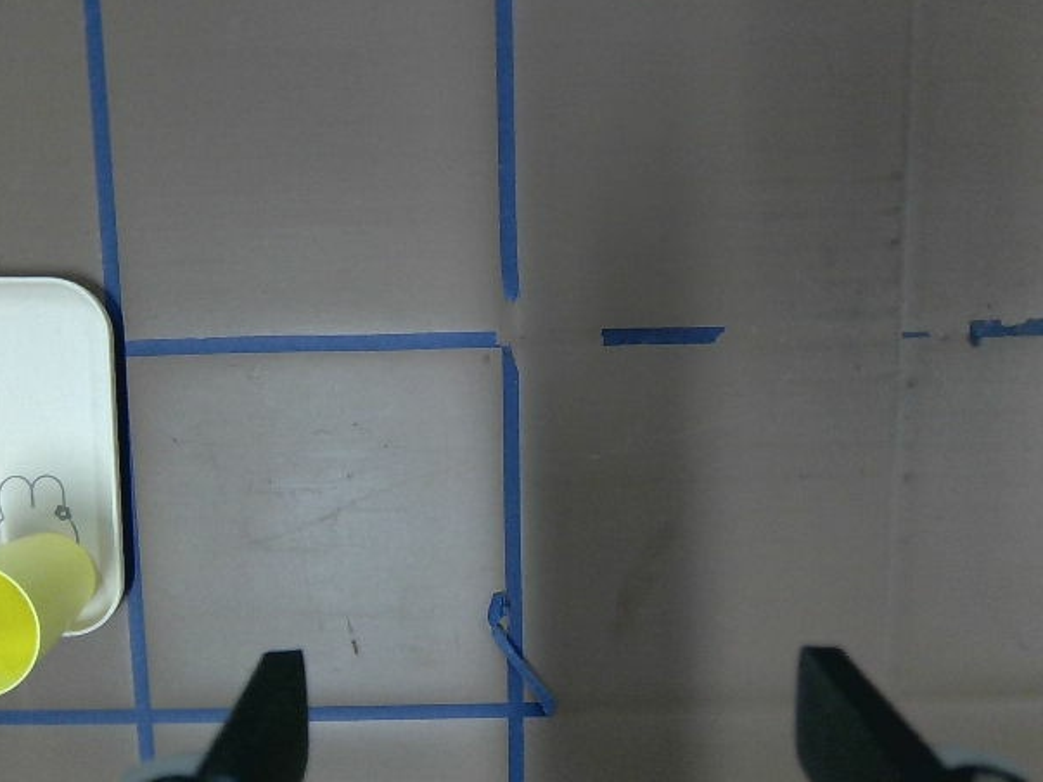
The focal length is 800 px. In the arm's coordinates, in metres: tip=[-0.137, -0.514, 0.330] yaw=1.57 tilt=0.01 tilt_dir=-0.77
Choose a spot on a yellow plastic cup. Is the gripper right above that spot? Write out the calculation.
Yellow plastic cup: at (7, 604)
Going straight down, the gripper lands at: (518, 402)
Offset right in the picture ≈ -0.308 m
Offset up in the picture ≈ -0.115 m
Picture right, in the arm's axes = (cos(yaw), sin(yaw)) = (cos(1.57), sin(1.57)) = (0.001, 1.000)
Picture up, in the arm's axes = (-sin(yaw), cos(yaw)) = (-1.000, 0.001)
Move = offset right × picture right + offset up × picture up = -0.308 × (0.001, 1.000) + (-0.115) × (-1.000, 0.001) = (0.115, -0.308) m
Goal = tip + move = (-0.137, -0.514) + (0.115, -0.308) = (-0.022, -0.822) m
Distance to move = √(0.115² + (-0.308)²) = 0.329 m
Lined up (within 0.02 m)? 0.329 ≥ 0.02, so no
